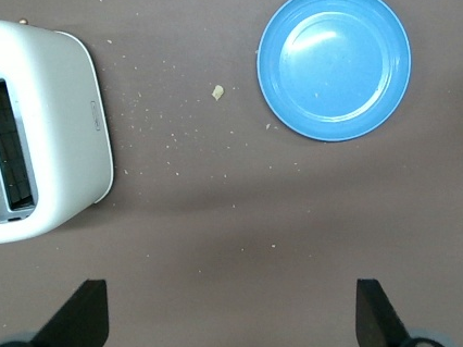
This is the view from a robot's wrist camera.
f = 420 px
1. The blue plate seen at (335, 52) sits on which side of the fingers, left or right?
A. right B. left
A
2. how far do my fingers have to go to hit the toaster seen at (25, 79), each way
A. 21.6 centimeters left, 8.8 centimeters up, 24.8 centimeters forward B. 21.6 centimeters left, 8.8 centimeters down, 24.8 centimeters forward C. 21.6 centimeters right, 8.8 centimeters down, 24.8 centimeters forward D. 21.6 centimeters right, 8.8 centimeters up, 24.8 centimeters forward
A
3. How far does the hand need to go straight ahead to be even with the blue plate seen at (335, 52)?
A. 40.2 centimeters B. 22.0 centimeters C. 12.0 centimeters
A
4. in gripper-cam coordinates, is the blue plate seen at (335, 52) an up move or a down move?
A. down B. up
B
